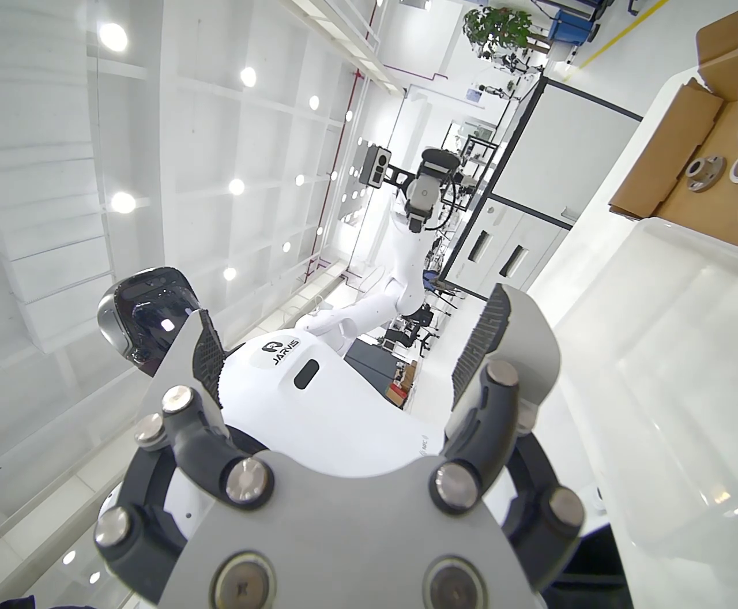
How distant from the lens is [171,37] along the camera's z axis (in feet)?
9.843

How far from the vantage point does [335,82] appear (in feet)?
18.510

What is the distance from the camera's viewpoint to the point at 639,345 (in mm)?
345

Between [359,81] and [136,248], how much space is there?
5.824 meters

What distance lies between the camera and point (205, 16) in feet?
10.476

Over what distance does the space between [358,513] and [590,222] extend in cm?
80.4

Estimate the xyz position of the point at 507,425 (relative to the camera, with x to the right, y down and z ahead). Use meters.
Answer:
(0.037, 0.031, 0.065)

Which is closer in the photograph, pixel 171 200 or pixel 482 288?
pixel 482 288

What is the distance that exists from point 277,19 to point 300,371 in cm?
569.9

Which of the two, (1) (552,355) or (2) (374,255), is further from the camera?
(2) (374,255)

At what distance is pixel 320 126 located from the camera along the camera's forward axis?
5.749 metres

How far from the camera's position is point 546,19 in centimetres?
348.1

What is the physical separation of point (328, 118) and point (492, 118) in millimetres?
3383

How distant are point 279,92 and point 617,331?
584.3cm

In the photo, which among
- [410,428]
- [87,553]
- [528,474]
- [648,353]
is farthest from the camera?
[87,553]

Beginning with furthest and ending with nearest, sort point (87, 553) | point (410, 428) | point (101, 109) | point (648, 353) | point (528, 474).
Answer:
1. point (87, 553)
2. point (101, 109)
3. point (410, 428)
4. point (648, 353)
5. point (528, 474)

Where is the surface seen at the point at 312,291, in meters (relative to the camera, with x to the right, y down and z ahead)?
(-1.124, -0.081, 7.280)

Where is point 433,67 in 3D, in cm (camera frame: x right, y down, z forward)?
(163.7, -468.1, 546.8)

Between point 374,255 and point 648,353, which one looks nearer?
point 648,353

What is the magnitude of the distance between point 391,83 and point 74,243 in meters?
6.366

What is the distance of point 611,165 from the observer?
2.570ft

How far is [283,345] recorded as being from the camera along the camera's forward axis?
49.2 centimetres

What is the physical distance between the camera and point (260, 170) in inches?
198.84
